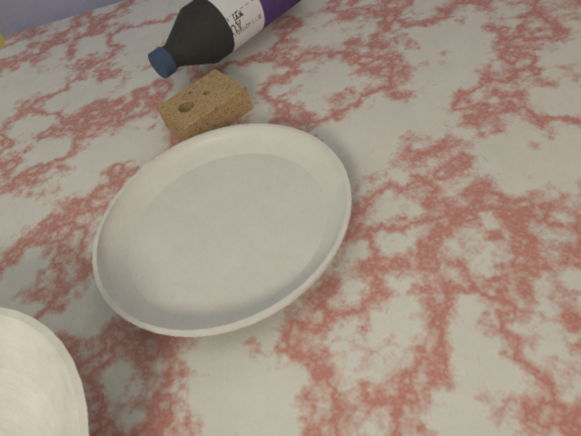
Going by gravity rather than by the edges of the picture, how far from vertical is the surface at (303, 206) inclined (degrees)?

90 deg

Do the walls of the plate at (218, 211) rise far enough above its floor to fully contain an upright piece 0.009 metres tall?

yes

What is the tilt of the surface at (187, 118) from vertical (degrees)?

90 deg

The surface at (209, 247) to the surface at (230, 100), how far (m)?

0.159 metres

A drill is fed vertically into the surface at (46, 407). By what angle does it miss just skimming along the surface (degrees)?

47 deg

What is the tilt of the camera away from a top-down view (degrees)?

42 deg

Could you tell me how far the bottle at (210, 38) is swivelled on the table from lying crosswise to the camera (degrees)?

46 deg

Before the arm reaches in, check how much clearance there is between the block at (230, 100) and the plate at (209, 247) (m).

0.011 metres

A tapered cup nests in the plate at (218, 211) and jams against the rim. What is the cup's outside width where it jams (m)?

0.197 metres

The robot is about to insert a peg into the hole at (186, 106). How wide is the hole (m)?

0.016 metres

